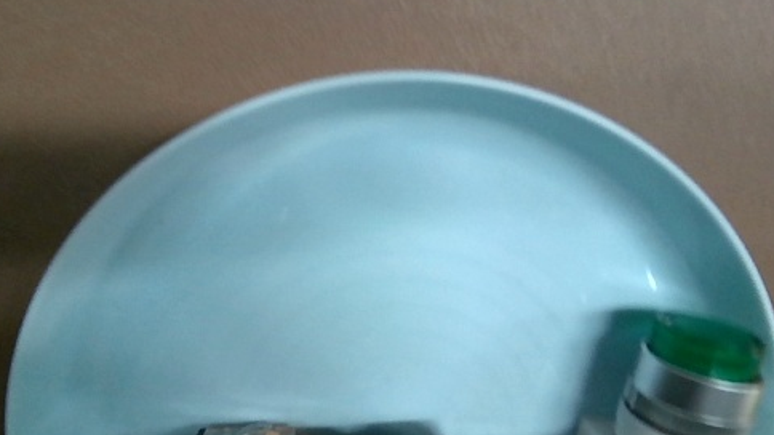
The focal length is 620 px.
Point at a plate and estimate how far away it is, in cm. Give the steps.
Position in the image: (395, 256)
Opposite edges: (22, 329), (763, 287)
Apparent span = √((763 − 22)² + (329 − 287)²) = 742 px
True span ≈ 16.5 cm
Distance = focal length × true span ÷ apparent span = 620 × 16.5 ÷ 742 = 13.8 cm
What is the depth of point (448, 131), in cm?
13.8
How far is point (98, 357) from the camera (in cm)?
15.0
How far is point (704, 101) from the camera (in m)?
0.142
